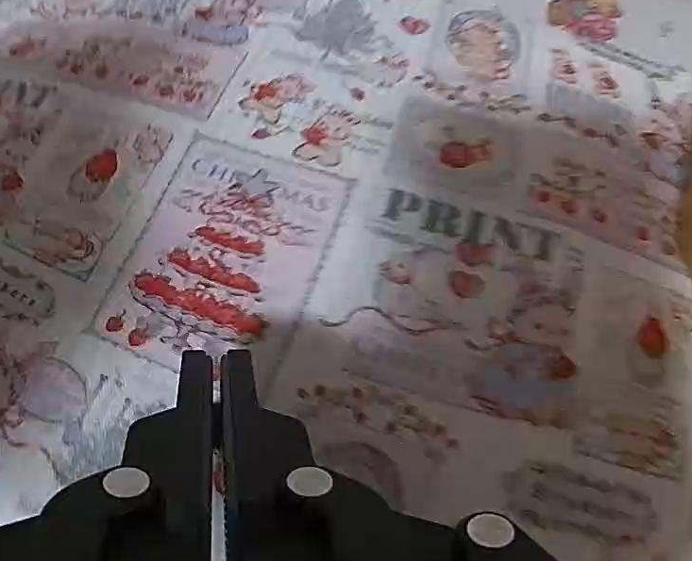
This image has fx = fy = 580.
What is the range offset of pixel (572, 46) behind pixel (572, 368)?
53 mm.
What is the range offset of pixel (430, 367) behind pixel (248, 555)?
78 mm.
What is the range offset of pixel (155, 191) behind pixel (250, 514)?
93 mm.
Less than 400 mm from the camera: is that where pixel (482, 79) is? Answer yes or no.
Yes.
How far apart are pixel (250, 514) and pixel (482, 79) in real space, point to point?
167 mm.
what's the real distance pixel (572, 368) to pixel (248, 555)
106 mm.
